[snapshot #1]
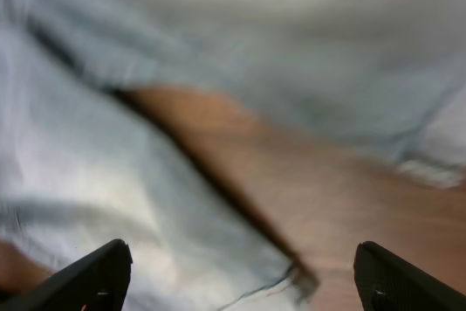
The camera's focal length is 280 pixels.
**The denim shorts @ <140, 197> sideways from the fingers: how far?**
0.093m to the left

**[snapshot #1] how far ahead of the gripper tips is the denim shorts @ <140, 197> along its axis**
0.142m

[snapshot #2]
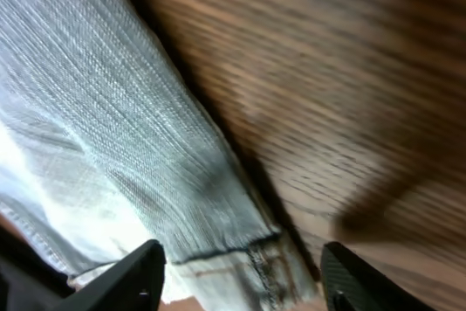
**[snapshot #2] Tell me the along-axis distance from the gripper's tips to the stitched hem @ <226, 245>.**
0.016m

